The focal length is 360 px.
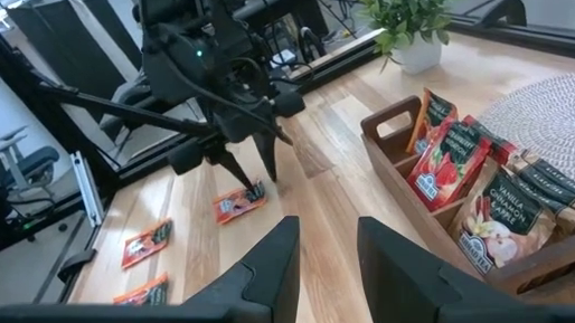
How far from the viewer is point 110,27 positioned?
12.303ft

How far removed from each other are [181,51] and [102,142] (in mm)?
480

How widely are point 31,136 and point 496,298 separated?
3.812 meters

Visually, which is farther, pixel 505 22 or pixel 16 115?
pixel 16 115

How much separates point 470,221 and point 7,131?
13.517 feet

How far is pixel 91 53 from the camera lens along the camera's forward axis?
363.8cm

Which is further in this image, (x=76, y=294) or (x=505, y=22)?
(x=505, y=22)

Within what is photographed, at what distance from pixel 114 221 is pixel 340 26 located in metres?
3.684

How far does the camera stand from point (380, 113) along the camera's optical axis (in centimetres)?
39.7

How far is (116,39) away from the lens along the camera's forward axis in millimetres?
3751

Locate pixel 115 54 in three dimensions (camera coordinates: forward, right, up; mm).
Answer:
(3758, -1758, 1100)

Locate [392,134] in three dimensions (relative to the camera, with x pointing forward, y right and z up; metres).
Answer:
(0.410, 0.119, 0.030)

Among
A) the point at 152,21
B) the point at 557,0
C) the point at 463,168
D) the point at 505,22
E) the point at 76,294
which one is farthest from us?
the point at 557,0

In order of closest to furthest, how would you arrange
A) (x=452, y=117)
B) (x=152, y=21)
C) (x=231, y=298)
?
(x=231, y=298) → (x=452, y=117) → (x=152, y=21)

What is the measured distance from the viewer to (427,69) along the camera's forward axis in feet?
1.905

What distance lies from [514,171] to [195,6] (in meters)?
0.348

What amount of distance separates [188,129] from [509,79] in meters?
0.543

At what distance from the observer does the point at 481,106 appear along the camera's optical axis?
0.438 m

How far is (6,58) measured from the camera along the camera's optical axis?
60.6 centimetres

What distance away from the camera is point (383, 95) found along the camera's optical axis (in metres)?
0.577

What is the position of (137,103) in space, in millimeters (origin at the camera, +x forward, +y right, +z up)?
(1034, -424, 164)

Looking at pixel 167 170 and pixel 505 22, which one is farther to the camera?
pixel 167 170

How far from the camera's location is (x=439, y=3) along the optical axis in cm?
51.1
